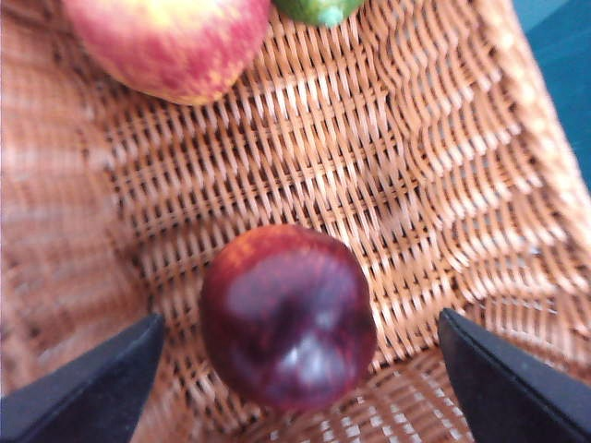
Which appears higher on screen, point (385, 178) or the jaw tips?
point (385, 178)
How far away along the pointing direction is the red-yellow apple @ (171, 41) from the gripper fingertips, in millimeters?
around 38mm
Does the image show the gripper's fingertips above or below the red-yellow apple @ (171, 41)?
below
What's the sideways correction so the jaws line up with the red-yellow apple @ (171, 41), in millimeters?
left 42mm
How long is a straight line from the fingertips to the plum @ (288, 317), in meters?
around 0.006m
